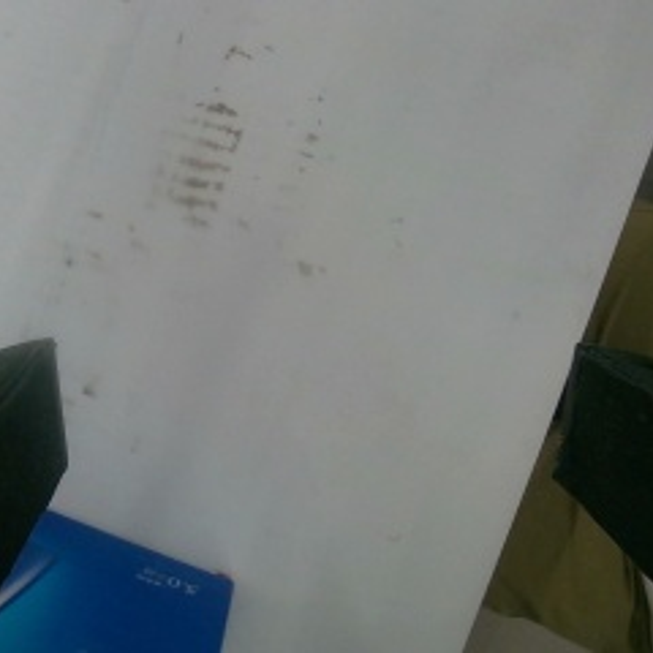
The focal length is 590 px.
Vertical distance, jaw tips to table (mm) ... 228
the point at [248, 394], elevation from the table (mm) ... 0
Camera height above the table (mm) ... 341
